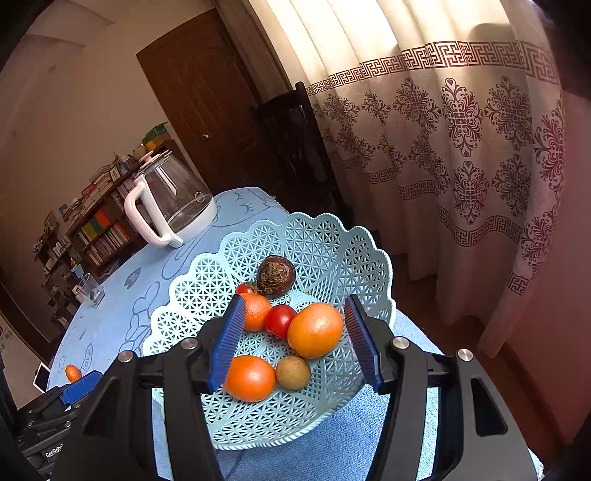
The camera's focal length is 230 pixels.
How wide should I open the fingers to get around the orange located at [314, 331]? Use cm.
4.1 cm
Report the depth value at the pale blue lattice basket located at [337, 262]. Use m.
0.202 m
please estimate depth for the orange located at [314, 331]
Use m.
0.143 m
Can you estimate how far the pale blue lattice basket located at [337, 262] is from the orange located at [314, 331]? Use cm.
7.6 cm
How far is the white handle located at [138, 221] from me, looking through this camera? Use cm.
35.0 cm
